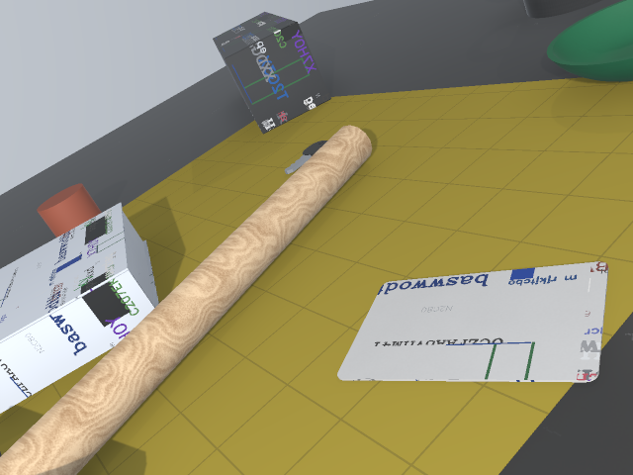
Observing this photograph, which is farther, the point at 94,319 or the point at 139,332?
the point at 94,319

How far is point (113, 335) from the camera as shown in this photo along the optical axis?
31.0 centimetres

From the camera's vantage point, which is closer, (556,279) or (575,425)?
(575,425)

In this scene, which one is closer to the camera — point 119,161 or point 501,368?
point 501,368

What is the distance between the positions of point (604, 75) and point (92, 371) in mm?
272

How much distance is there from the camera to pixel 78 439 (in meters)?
0.225

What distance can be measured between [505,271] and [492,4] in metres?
0.429

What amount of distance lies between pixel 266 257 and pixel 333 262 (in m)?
0.035

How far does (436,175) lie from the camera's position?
0.318 meters

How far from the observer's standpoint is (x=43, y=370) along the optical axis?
304 millimetres

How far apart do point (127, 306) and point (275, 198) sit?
93mm

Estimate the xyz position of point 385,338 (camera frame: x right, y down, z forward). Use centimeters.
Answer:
(2.5, 3.7, 22.2)

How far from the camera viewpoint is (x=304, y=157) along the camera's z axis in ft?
1.391

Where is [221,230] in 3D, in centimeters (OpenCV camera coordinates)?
(-6.0, -0.5, 38.5)

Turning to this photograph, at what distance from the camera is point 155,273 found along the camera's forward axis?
371mm

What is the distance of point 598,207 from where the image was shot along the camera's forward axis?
0.234 meters

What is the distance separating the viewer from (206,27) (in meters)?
3.393
